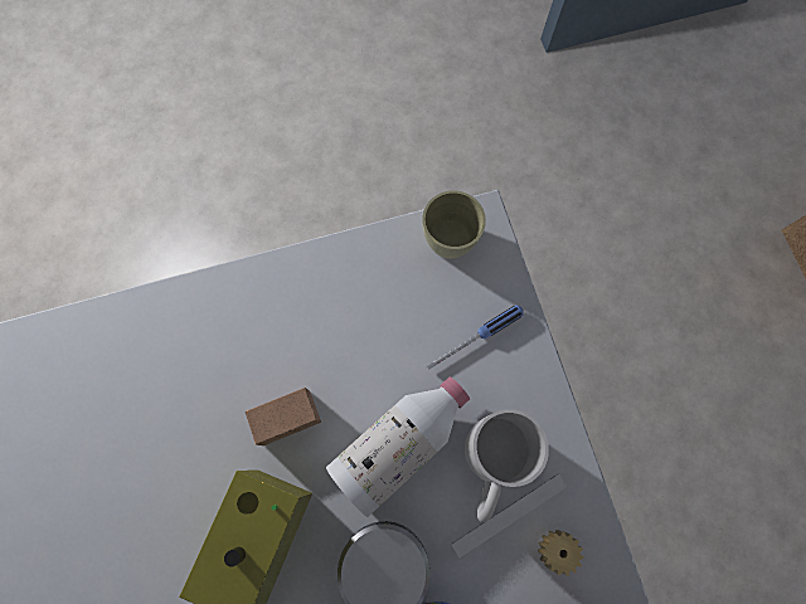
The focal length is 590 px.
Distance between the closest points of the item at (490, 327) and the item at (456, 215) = 7.4 cm
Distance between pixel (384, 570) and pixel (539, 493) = 16.8 cm
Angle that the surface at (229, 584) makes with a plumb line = 90 deg
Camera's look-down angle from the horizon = 75 deg
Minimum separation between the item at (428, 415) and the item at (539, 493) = 7.6 cm
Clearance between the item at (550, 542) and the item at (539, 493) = 2.5 cm
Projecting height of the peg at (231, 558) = 1.9 cm
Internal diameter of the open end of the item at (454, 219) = 6.0 cm
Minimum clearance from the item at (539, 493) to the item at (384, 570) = 2.5 cm
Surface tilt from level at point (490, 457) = 0 deg
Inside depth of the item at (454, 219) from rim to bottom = 5.1 cm
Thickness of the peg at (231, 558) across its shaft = 1.3 cm
